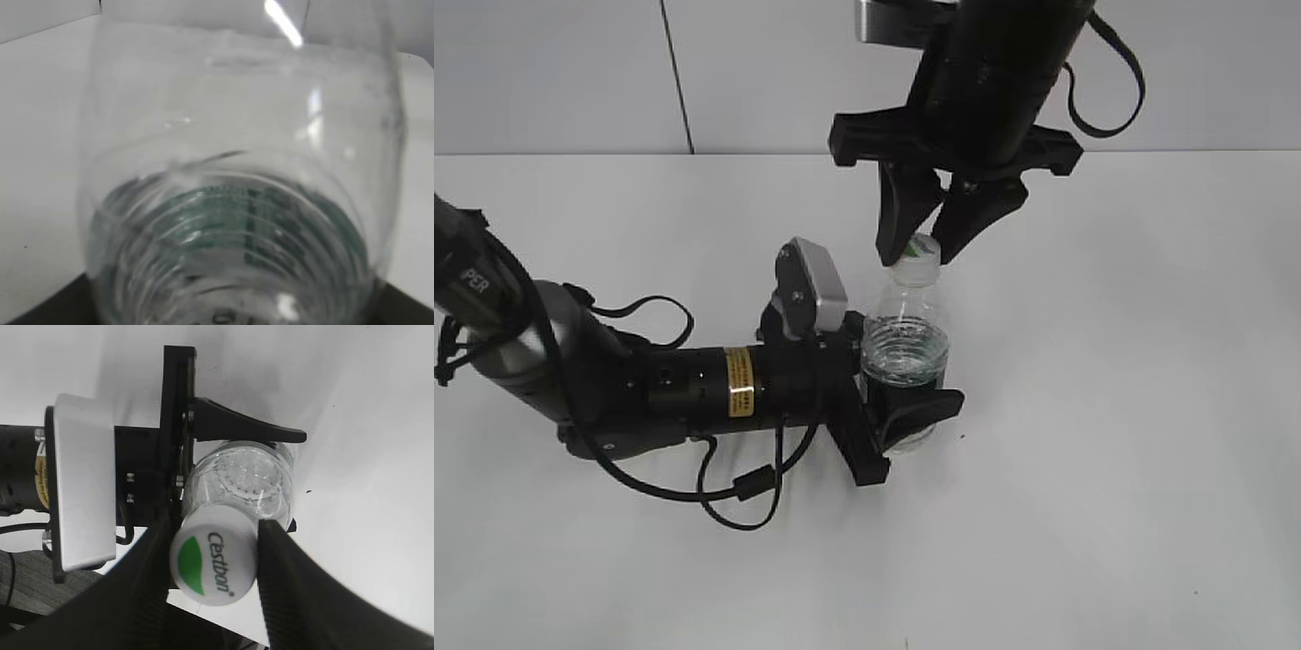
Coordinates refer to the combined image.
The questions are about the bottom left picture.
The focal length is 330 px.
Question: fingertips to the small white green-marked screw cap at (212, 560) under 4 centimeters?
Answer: Yes

